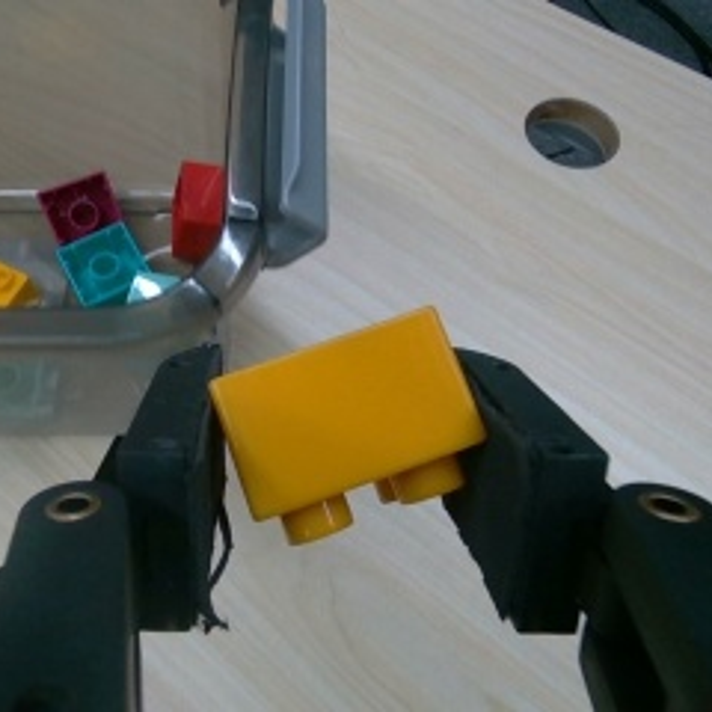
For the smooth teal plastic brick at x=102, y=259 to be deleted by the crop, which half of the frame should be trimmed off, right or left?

Left.

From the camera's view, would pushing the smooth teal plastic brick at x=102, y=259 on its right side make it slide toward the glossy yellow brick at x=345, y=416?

No.

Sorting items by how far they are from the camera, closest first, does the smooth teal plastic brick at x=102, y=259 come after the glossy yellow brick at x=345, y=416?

Yes.

